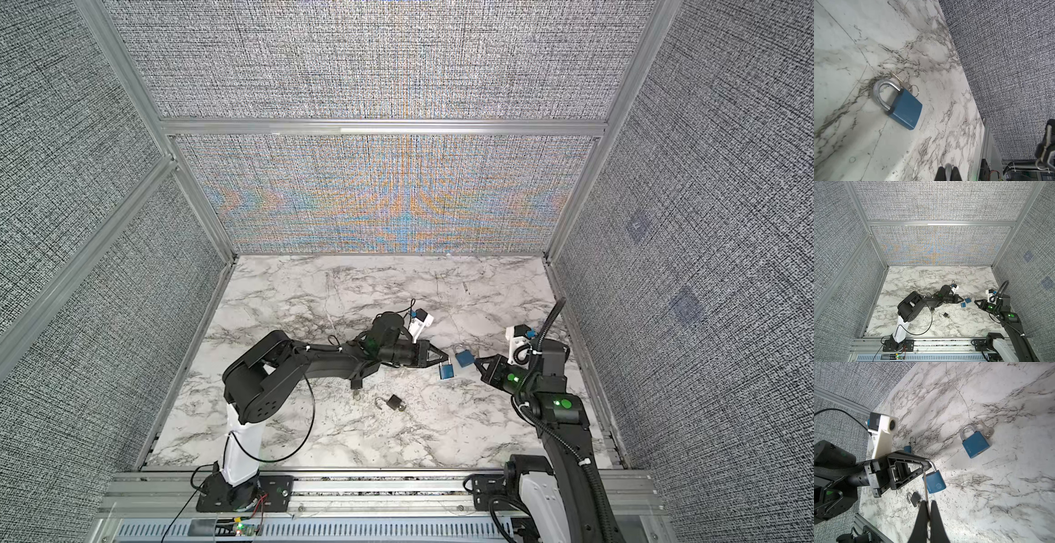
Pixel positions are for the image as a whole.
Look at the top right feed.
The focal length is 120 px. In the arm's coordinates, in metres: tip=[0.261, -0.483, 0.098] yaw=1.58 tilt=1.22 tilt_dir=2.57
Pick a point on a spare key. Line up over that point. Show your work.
Spare key: pixel (901, 81)
Spot straight below the gripper: (884, 172)
Gap right in the picture ≈ -0.002 m
Gap up in the picture ≈ 0.117 m
Picture right, in the arm's axes = (cos(yaw), sin(yaw)) = (cos(1.58), sin(1.58)) = (-0.009, 1.000)
Picture up, in the arm's axes = (-sin(yaw), cos(yaw)) = (-1.000, -0.009)
Move = gap right × picture right + gap up × picture up = -0.002 × (-0.009, 1.000) + 0.117 × (-1.000, -0.009) = (-0.117, -0.003) m
Goal = tip + move = (0.261, -0.483) + (-0.117, -0.003) = (0.144, -0.486) m
Distance to move = √((-0.117)² + (-0.003)²) = 0.117 m
Lined up to begin with (within 0.02 m)? 0.117 ≥ 0.02, so no
